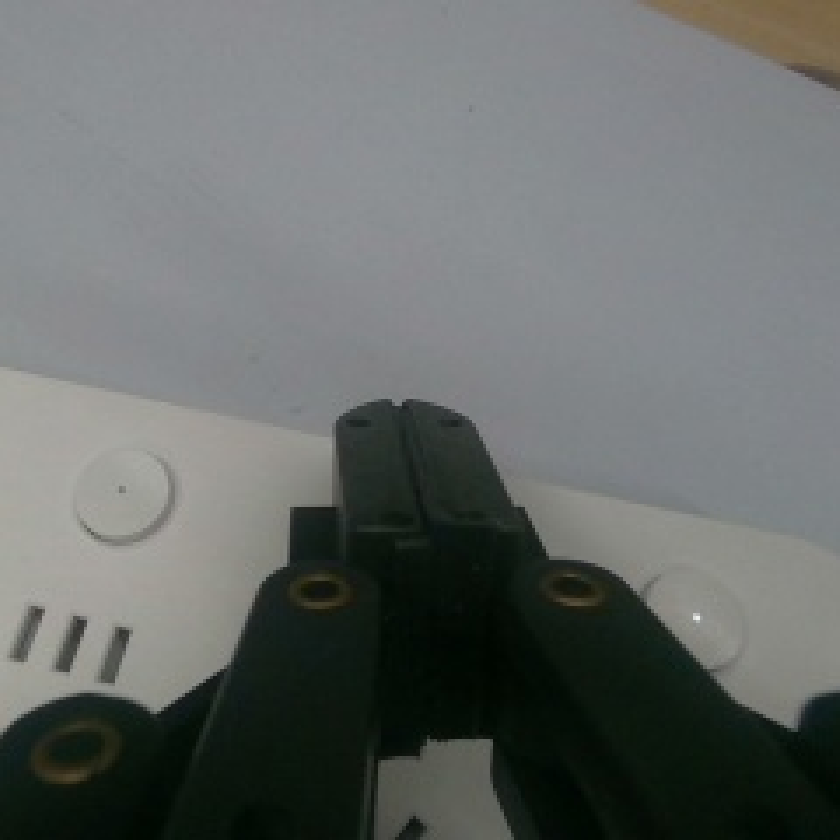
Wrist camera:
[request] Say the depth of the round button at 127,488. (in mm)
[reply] 111 millimetres
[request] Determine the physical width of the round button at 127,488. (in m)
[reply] 0.014 metres
